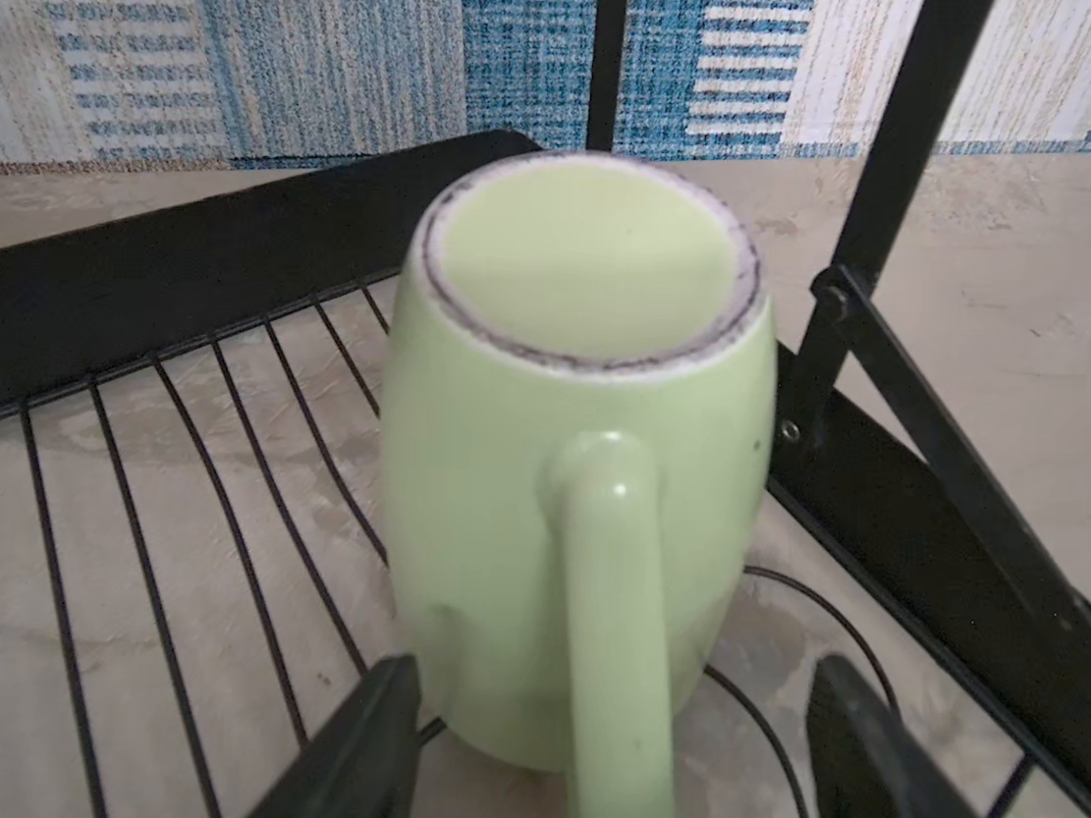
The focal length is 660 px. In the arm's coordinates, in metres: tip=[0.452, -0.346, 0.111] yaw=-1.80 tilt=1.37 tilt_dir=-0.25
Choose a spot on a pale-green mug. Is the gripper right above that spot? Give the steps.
Pale-green mug: at (580, 460)
Going straight down, the gripper lands at: (617, 691)
Error right in the image ≈ -0.009 m
Error up in the image ≈ 0.014 m
Image right, in the arm's axes = (cos(yaw), sin(yaw)) = (cos(-1.80), sin(-1.80)) = (-0.227, -0.974)
Image up, in the arm's axes = (-sin(yaw), cos(yaw)) = (0.974, -0.227)
Move = error right · image right + error up · image up = -0.009 · (-0.227, -0.974) + 0.014 · (0.974, -0.227) = (0.016, 0.006) m
Goal = tip + move = (0.452, -0.346) + (0.016, 0.006) = (0.468, -0.340) m
Length of the move = √(0.016² + 0.006²) = 0.017 m
Lined up (within 0.02 m)? 0.017 < 0.02, so yes
